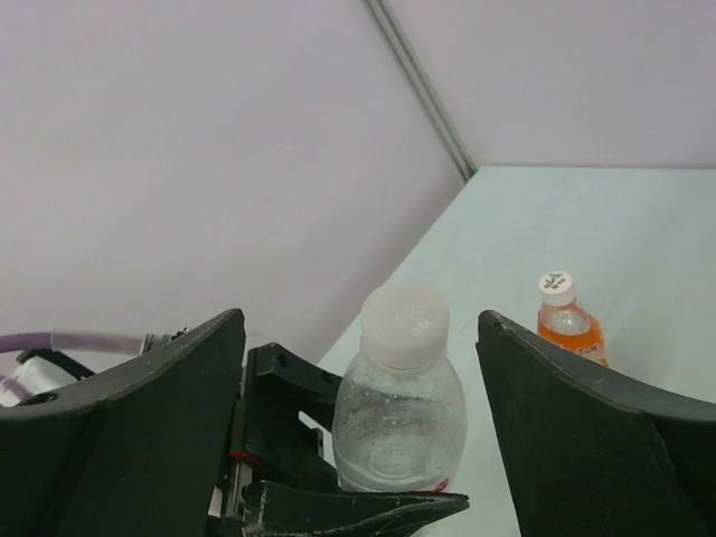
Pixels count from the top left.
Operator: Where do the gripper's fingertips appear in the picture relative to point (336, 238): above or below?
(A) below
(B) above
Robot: (A) below
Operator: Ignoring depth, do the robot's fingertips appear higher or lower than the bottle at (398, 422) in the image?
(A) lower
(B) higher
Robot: (B) higher
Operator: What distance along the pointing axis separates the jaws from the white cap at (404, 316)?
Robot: 0.6 cm
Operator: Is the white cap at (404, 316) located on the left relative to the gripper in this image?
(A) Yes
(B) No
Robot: (B) No
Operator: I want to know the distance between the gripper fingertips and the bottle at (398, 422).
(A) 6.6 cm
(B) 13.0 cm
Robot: (A) 6.6 cm
